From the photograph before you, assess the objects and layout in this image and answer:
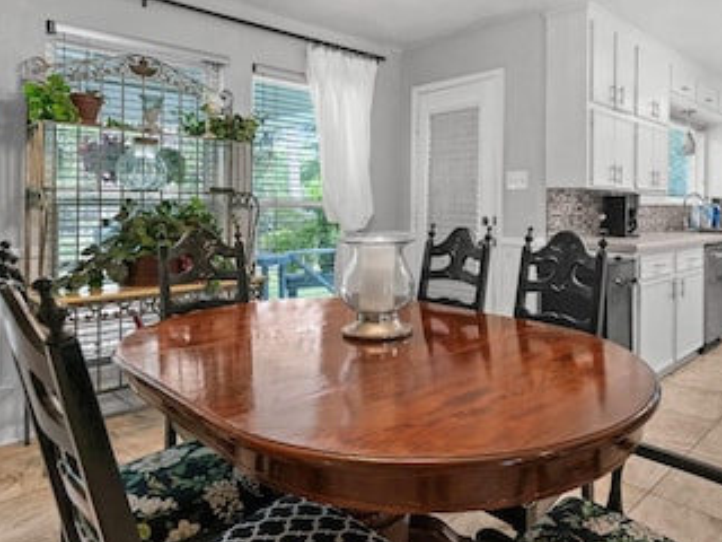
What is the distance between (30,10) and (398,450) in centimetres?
315

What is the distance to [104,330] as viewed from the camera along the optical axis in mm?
3572

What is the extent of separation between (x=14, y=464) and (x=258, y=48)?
2.59 metres

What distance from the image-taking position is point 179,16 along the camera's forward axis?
3.52 metres

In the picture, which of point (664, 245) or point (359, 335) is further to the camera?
point (664, 245)

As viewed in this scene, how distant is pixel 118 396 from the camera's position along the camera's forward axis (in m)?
3.62

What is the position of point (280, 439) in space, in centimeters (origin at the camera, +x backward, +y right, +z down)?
(-109, -12, 28)

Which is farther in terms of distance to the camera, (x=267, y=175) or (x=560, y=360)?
(x=267, y=175)

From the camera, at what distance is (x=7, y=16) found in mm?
3048

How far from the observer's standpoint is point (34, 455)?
10.3ft

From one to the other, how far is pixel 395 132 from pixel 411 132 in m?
0.16

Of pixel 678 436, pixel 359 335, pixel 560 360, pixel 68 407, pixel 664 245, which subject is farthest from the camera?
pixel 664 245

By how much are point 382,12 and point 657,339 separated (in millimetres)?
2867

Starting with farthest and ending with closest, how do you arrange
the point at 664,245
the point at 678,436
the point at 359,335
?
1. the point at 664,245
2. the point at 678,436
3. the point at 359,335

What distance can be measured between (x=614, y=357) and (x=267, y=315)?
4.05 feet

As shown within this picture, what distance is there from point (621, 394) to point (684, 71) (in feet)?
14.3

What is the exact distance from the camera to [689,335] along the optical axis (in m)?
3.95

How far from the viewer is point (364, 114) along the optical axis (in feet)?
13.9

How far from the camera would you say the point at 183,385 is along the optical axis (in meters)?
1.43

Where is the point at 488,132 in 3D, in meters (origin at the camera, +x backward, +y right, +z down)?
(-3.94, 0.94, -1.01)

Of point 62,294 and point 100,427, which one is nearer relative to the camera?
point 100,427

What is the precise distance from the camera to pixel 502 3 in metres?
3.37

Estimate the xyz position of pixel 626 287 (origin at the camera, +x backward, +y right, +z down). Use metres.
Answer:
(-3.31, 1.64, 0.10)
